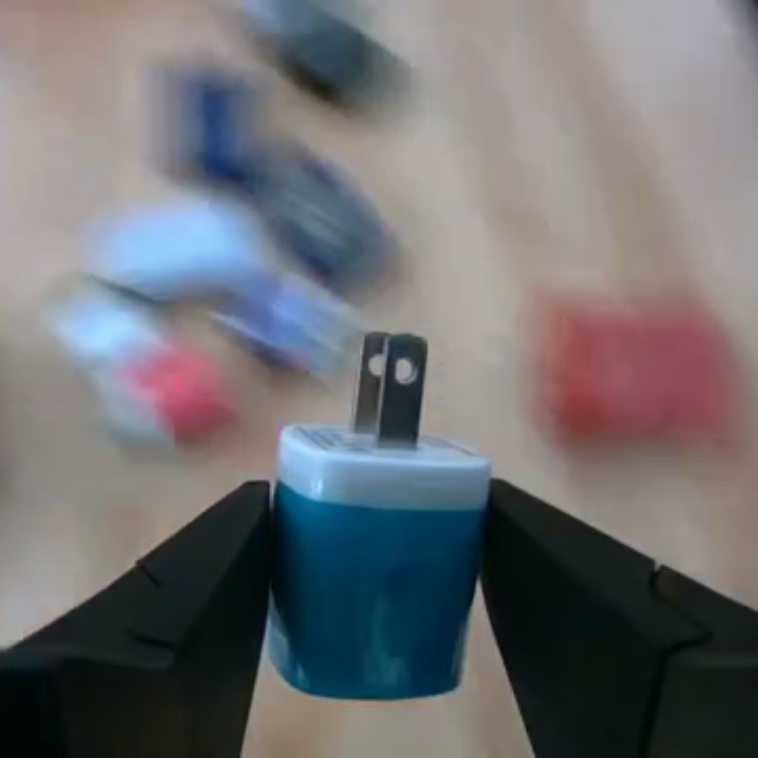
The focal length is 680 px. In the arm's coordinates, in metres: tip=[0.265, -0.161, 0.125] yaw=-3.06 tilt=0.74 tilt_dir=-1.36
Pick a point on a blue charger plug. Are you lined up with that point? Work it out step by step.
Blue charger plug: pixel (377, 569)
Going straight down, the gripper lands at: (378, 504)
Offset right in the image: about 0.000 m
Offset up in the image: about -0.012 m
Image right, in the arm's axes = (cos(yaw), sin(yaw)) = (cos(-3.06), sin(-3.06)) = (-0.997, -0.082)
Image up, in the arm's axes = (-sin(yaw), cos(yaw)) = (0.082, -0.997)
Move = offset right * image right + offset up * image up = 0.000 * (-0.997, -0.082) + (-0.012) * (0.082, -0.997) = (-0.001, 0.012) m
Target = tip + move = (0.265, -0.161) + (-0.001, 0.012) = (0.264, -0.149) m
Distance to move = sqrt((-0.001)^2 + 0.012^2) = 0.012 m
Lined up (within 0.02 m)? 0.012 < 0.02, so yes
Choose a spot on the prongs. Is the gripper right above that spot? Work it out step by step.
Prongs: pixel (392, 390)
Going straight down, the gripper lands at: (378, 504)
Offset right in the image: about 0.003 m
Offset up in the image: about 0.014 m
Image right, in the arm's axes = (cos(yaw), sin(yaw)) = (cos(-3.06), sin(-3.06)) = (-0.997, -0.082)
Image up, in the arm's axes = (-sin(yaw), cos(yaw)) = (0.082, -0.997)
Move = offset right * image right + offset up * image up = 0.003 * (-0.997, -0.082) + 0.014 * (0.082, -0.997) = (-0.002, -0.014) m
Target = tip + move = (0.265, -0.161) + (-0.002, -0.014) = (0.263, -0.175) m
Distance to move = sqrt((-0.002)^2 + (-0.014)^2) = 0.014 m
Lined up (within 0.02 m)? 0.014 < 0.02, so yes
